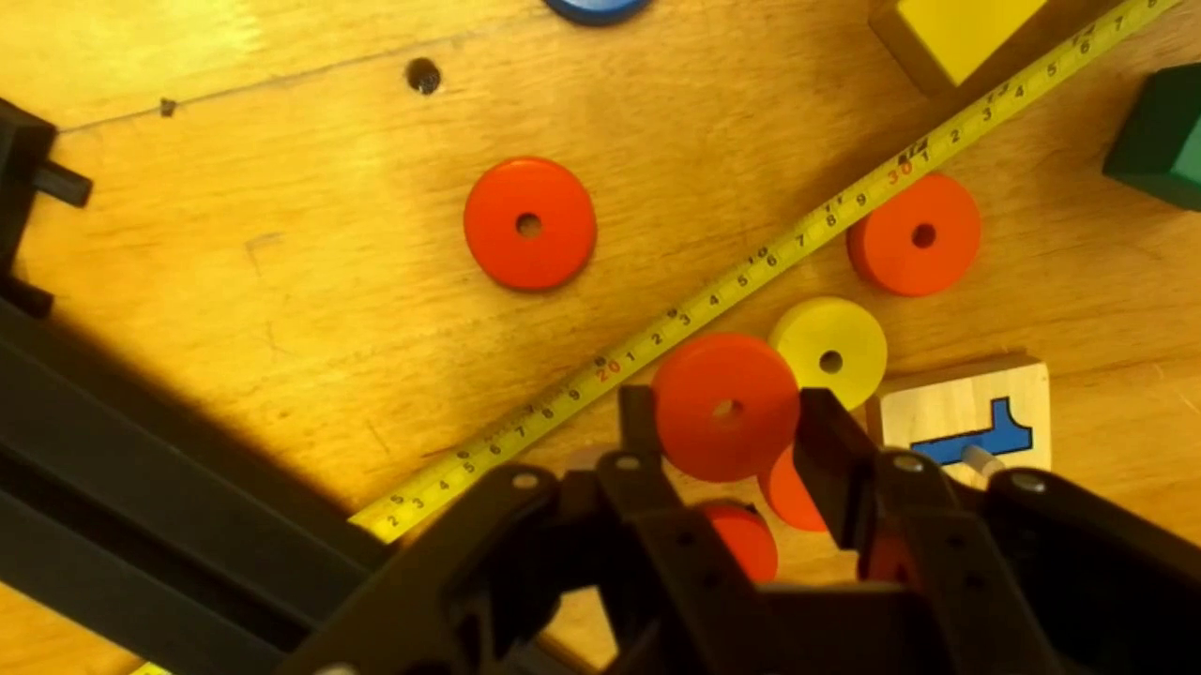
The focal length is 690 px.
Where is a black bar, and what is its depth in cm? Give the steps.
Location: (170, 487)
Edges: (71, 619), (201, 418)
Size in pixels = √((201 - 71)² + (619 - 418)²) = 239 px
Actual size ≈ 6.7 cm
Depth = focal length × actual size / size in pixels = 690 × 6.7 / 239 = 19.3 cm
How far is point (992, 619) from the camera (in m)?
0.08
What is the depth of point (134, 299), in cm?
19.8
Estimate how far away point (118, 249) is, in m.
0.20
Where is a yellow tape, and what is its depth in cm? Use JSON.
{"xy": [712, 300], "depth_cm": 19.9}
